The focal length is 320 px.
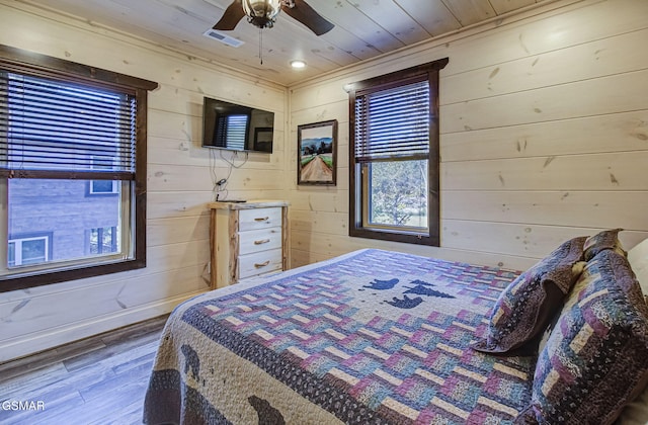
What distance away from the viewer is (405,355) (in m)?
1.05

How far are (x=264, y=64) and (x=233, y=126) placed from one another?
28.3 inches

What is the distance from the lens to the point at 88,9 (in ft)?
7.64

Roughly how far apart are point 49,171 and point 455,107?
314 cm

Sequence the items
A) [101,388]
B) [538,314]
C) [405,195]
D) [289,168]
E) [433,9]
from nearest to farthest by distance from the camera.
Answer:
[538,314] < [101,388] < [433,9] < [405,195] < [289,168]

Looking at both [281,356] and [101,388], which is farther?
[101,388]

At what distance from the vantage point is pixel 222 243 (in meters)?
3.14

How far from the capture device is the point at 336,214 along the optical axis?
352 cm

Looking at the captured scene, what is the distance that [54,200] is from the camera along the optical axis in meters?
2.48

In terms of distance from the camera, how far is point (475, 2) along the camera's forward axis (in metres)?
2.23

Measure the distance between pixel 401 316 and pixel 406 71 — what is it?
235cm

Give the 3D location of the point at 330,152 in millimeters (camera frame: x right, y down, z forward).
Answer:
(72, -656, 3521)

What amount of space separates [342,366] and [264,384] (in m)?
0.26

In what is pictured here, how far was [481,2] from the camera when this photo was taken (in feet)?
7.33

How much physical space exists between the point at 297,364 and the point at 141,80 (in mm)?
2805

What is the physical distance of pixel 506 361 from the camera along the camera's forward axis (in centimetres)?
101

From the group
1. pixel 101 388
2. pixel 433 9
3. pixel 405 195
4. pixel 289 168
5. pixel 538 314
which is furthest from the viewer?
pixel 289 168

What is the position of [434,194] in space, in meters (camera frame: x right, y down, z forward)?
(0.95, -0.15, 2.77)

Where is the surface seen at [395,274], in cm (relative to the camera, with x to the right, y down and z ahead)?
(44, 39, 200)

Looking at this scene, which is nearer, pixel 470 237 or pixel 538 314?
pixel 538 314

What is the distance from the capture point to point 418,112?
9.42 feet

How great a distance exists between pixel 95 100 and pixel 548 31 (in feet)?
11.2

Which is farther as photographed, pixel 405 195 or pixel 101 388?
pixel 405 195
